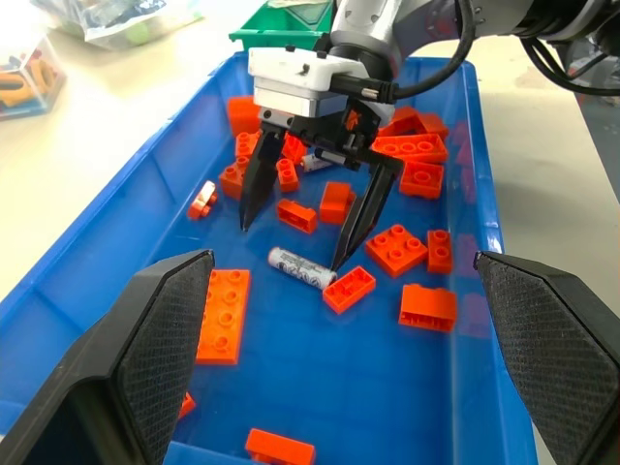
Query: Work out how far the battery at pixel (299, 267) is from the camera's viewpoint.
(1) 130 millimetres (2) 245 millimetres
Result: 2
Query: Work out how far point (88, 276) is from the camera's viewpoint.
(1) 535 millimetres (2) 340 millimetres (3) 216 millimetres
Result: 3
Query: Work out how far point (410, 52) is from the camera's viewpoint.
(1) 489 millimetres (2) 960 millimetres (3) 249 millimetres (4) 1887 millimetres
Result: 3
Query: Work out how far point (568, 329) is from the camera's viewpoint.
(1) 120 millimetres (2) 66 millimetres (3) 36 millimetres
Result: 2
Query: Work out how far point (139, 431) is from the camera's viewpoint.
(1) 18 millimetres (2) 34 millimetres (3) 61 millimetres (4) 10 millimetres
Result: 3
